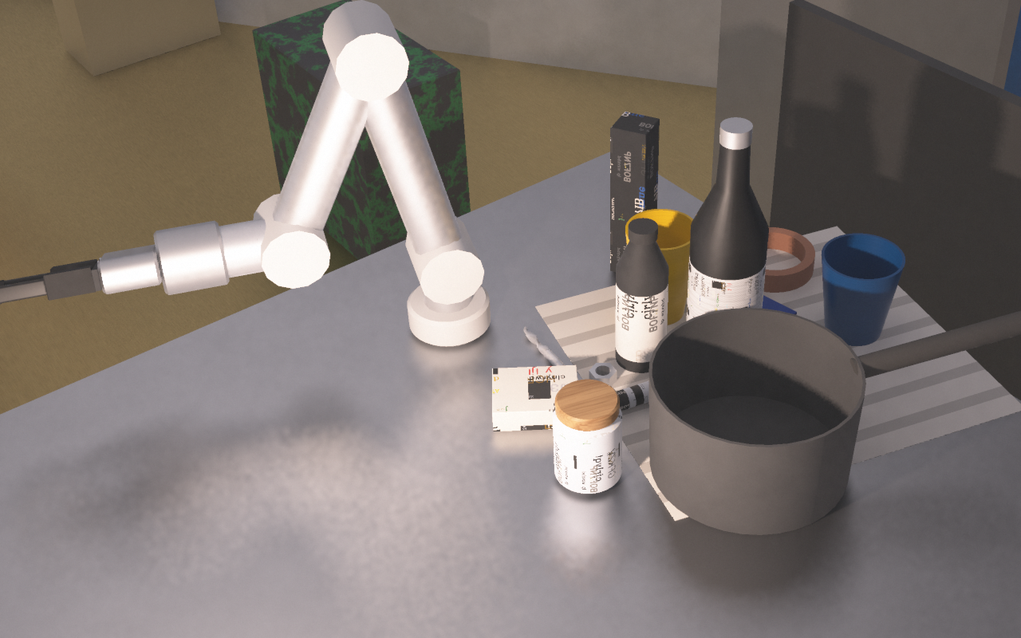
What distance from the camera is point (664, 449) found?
1.26 meters

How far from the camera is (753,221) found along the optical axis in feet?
4.25

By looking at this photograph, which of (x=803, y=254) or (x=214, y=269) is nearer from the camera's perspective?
(x=214, y=269)

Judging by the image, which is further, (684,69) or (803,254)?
(684,69)

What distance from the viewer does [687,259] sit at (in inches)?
57.15

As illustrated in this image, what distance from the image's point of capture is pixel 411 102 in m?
1.34

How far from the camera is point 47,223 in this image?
3442mm

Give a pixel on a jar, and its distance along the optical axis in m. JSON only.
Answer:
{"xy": [587, 436], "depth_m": 1.256}

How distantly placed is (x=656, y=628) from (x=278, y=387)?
1.660 feet

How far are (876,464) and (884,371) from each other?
0.11m

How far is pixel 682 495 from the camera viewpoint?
126.9 centimetres

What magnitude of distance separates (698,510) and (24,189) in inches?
109.72

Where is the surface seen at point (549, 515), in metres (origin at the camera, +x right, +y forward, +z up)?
(0.037, 1.289, -0.188)

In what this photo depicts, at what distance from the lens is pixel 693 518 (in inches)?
50.20

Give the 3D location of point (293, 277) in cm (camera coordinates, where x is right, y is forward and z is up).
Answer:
(-22.4, 139.4, 4.3)

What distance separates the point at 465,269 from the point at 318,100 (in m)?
0.25

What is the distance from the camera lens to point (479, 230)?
1.67 meters

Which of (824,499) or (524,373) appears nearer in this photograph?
(824,499)
